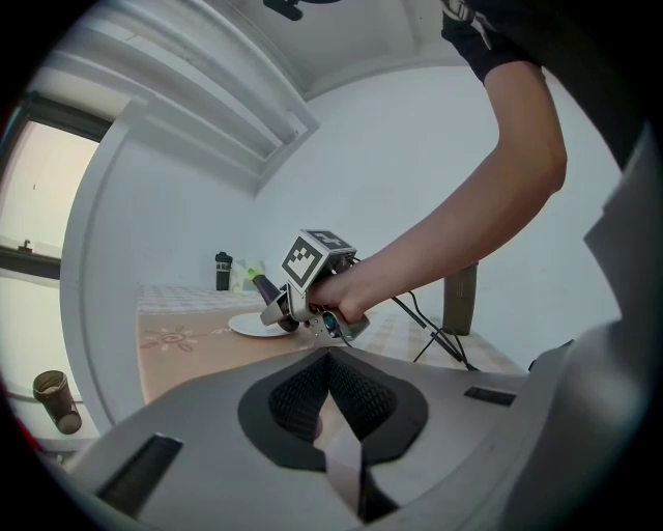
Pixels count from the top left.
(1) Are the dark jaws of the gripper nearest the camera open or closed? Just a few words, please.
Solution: They look closed at the far tips.
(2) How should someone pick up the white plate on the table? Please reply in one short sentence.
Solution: Grip it gently by the rim and keep it level so that it doesn't slip.
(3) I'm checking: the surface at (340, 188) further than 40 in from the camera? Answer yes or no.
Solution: no
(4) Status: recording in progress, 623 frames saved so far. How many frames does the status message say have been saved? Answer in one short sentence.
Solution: The status message says 623 frames have been saved.
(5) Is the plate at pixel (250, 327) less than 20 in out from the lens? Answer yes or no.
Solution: yes
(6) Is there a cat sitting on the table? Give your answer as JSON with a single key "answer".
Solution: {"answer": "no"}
